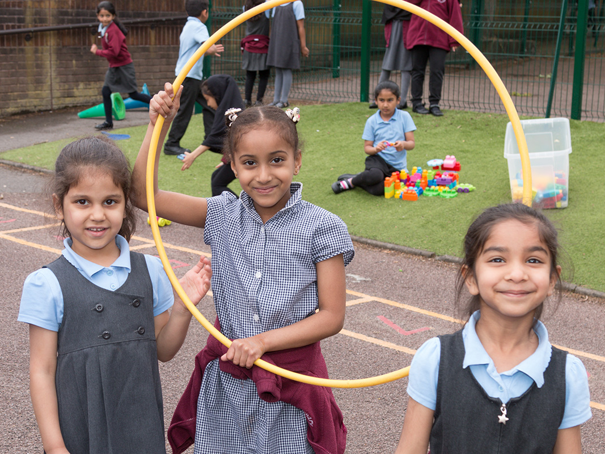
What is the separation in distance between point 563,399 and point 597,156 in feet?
26.1

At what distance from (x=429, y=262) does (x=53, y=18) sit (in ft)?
33.8

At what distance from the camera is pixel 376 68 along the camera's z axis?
16.9 meters

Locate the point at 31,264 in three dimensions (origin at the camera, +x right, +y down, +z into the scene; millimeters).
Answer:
(-2429, 338, 6355)

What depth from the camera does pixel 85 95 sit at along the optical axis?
14.6m

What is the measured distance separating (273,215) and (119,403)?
2.73 feet

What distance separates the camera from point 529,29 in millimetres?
11841

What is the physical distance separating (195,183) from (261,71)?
4.39 m

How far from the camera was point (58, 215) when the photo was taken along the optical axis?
2.47 m

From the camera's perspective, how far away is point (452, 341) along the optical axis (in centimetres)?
202

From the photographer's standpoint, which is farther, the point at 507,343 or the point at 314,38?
the point at 314,38

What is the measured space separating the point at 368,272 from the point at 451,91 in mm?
8683

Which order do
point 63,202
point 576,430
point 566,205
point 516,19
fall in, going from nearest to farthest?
1. point 576,430
2. point 63,202
3. point 566,205
4. point 516,19

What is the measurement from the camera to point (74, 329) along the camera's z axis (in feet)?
7.48

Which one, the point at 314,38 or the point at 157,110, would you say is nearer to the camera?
the point at 157,110

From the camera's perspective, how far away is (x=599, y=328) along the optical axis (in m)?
5.32

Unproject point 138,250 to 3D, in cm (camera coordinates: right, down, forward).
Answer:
(-161, 23, 694)

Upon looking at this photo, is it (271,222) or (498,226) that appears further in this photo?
(271,222)

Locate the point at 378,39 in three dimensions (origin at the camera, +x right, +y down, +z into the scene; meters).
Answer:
(1.72, -4.25, 16.16)

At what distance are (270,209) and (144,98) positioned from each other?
1012 cm

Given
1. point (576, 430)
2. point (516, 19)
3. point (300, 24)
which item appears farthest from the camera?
point (516, 19)

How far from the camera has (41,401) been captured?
7.36ft

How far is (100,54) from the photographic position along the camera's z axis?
1162cm
